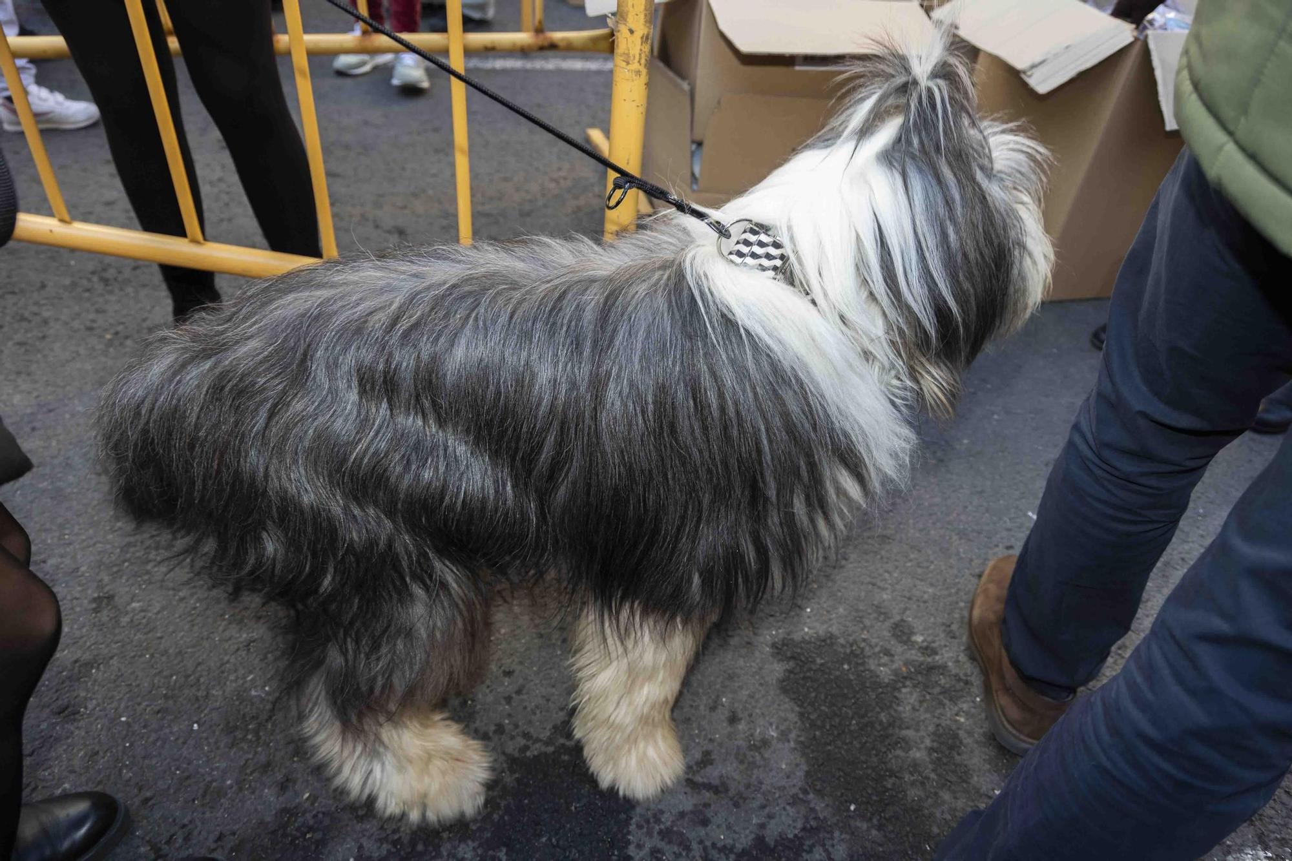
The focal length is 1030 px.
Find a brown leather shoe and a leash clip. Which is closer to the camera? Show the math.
Brown leather shoe: at (1000, 675), depth ≈ 98.4 cm
Leash clip: at (659, 194), depth ≈ 86.5 cm
Comparison: 86.5 < 98.4
Closer to the camera: leash clip
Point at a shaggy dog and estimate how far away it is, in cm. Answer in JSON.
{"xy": [577, 428], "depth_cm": 76.1}
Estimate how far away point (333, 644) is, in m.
0.82
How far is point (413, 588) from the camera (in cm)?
78.8
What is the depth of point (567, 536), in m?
0.80
